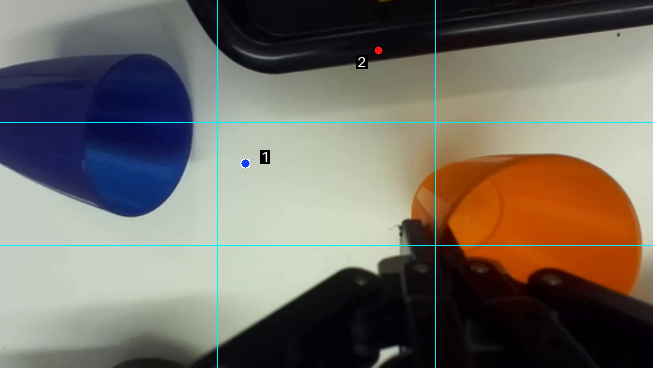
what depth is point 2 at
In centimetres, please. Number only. 19.9
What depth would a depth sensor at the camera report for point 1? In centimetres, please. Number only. 25.2
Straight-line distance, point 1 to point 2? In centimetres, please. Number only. 10.1
